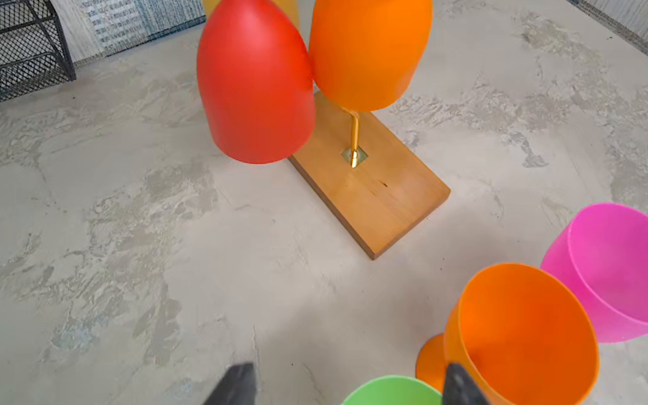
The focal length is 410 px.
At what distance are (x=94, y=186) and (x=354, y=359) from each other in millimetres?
354

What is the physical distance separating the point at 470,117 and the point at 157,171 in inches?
16.31

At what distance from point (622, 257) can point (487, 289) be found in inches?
4.87

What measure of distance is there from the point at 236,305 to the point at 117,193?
19.9cm

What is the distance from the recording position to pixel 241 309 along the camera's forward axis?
435 millimetres

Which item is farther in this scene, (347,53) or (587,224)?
(587,224)

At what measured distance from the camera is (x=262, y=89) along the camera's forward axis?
254 millimetres

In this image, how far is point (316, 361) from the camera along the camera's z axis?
16.19 inches

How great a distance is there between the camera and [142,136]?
541 millimetres

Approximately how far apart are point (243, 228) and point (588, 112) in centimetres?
49.7

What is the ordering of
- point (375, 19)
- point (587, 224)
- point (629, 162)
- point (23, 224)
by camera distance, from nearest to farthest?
point (375, 19)
point (587, 224)
point (23, 224)
point (629, 162)

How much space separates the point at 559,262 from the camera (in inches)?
11.45

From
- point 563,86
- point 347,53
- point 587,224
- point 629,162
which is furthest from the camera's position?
point 563,86

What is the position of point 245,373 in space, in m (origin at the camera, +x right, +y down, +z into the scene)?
(-0.017, 0.034, 0.095)

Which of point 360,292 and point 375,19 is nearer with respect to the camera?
point 375,19

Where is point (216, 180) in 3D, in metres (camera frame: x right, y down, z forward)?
(-0.130, -0.028, 0.508)

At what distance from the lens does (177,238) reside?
47.2 cm

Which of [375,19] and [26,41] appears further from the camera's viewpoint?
[26,41]

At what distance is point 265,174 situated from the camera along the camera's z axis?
51.1 centimetres

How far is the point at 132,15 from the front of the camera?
61.8 centimetres

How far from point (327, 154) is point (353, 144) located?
0.125 feet

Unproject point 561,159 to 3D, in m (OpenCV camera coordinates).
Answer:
(0.310, -0.054, 0.520)

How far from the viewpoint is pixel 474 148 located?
1.736 ft
